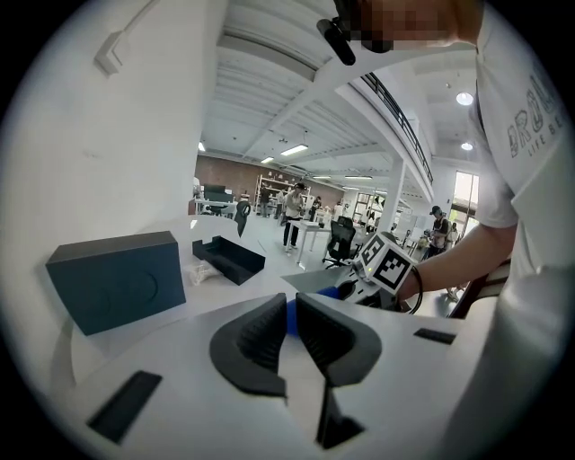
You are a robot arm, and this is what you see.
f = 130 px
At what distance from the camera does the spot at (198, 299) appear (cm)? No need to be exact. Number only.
26
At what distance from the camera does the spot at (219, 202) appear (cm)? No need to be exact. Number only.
327
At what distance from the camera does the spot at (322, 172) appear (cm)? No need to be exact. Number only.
466
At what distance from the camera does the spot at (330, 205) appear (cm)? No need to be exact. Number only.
490
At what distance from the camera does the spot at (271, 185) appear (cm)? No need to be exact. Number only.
465
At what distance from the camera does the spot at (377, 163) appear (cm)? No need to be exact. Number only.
335
